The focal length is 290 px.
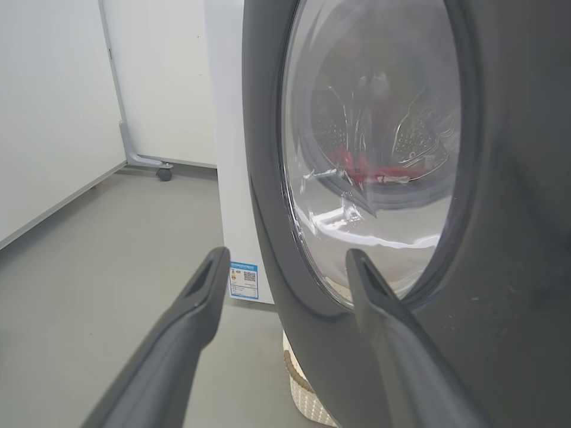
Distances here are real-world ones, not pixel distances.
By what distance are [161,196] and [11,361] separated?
632 millimetres

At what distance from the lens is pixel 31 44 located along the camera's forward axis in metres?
0.703

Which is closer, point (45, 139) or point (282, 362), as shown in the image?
point (282, 362)

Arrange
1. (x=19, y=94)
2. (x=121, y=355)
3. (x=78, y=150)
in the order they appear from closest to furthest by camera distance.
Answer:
(x=121, y=355), (x=19, y=94), (x=78, y=150)

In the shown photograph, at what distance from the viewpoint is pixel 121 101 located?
104.9 cm

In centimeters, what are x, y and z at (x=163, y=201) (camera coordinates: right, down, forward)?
(-42.2, -4.3, 102.9)

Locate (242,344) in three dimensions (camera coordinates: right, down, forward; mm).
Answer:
(-84, 261, 587)

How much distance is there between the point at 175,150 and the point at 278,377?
89.5 centimetres

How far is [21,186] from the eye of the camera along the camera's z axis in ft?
2.454

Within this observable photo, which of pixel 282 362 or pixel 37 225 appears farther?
pixel 37 225

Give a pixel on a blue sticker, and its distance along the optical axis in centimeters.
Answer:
(242,280), 61.9 centimeters

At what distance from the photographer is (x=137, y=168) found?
119.7 cm

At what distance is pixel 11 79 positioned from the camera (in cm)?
67.1

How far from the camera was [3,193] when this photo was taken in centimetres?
70.4

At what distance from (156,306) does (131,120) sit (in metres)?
0.758

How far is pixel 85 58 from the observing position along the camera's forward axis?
2.852 ft

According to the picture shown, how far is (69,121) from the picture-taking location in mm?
859

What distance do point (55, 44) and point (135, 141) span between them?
0.410 meters
